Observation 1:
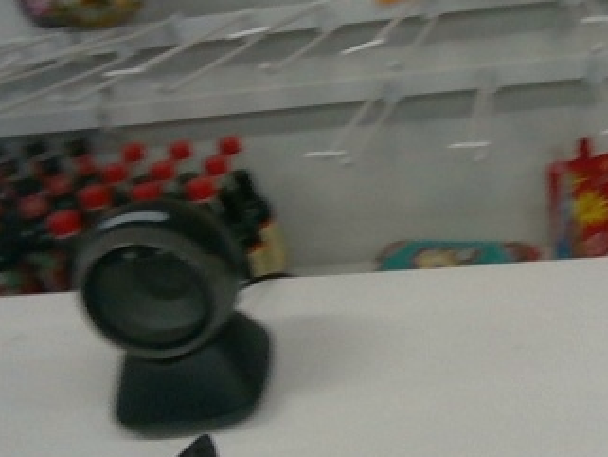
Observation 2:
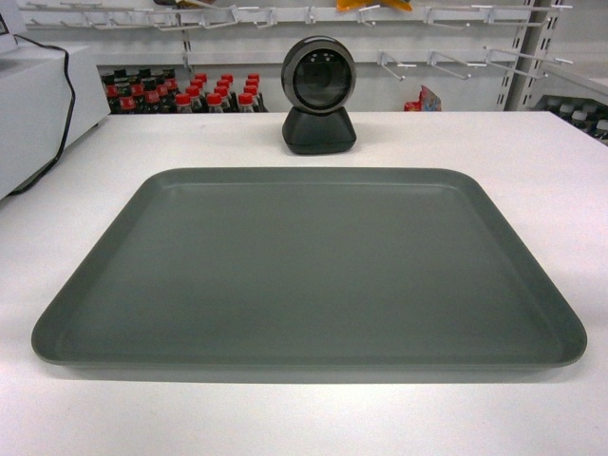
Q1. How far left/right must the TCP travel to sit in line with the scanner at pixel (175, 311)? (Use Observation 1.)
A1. 157 millimetres left.

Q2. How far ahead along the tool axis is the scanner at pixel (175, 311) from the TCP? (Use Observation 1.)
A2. 299 millimetres.

